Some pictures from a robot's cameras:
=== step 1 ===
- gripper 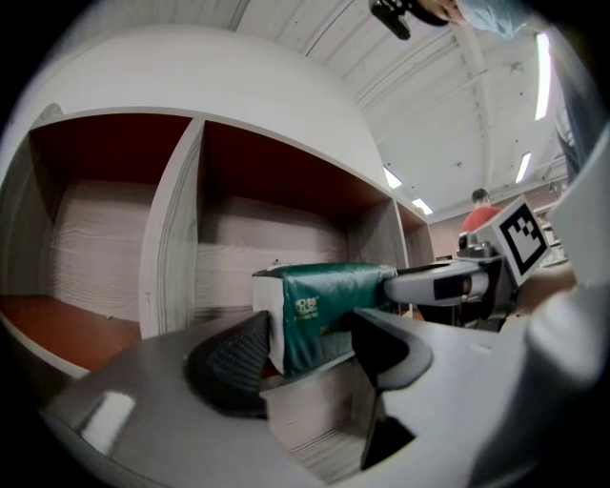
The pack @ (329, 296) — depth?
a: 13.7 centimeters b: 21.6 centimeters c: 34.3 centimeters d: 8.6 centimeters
d
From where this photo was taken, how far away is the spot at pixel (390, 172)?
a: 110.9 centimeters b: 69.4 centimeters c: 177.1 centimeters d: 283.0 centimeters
c
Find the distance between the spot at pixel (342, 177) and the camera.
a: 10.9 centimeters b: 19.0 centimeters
b
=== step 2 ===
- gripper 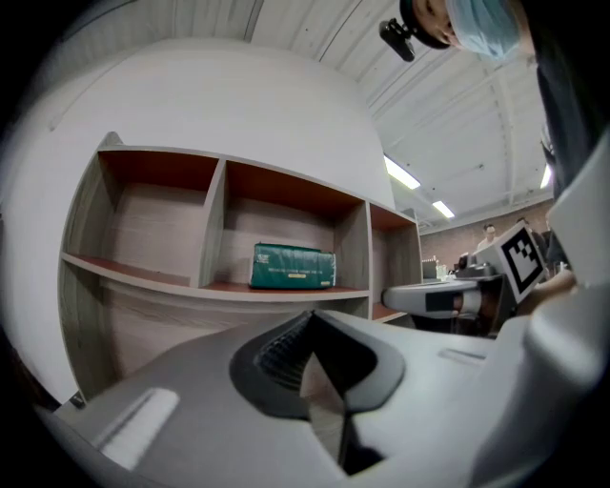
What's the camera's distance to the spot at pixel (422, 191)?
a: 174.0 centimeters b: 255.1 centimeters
b
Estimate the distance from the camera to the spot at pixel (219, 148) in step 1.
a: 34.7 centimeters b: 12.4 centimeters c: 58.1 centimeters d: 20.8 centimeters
b
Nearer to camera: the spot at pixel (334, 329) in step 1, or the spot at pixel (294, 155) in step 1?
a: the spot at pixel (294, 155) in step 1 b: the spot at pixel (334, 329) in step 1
b
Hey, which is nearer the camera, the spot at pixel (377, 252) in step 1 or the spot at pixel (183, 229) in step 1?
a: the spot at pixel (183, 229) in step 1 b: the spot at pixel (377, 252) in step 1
a
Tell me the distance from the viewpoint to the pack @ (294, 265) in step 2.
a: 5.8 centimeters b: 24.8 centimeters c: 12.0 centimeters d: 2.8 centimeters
b
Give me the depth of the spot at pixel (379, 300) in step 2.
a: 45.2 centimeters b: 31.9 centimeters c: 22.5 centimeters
a
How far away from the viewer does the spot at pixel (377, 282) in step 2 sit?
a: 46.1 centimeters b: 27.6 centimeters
a
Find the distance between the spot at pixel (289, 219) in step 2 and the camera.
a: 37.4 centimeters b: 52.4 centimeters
a
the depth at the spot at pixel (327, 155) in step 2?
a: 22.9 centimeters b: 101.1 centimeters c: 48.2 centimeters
c
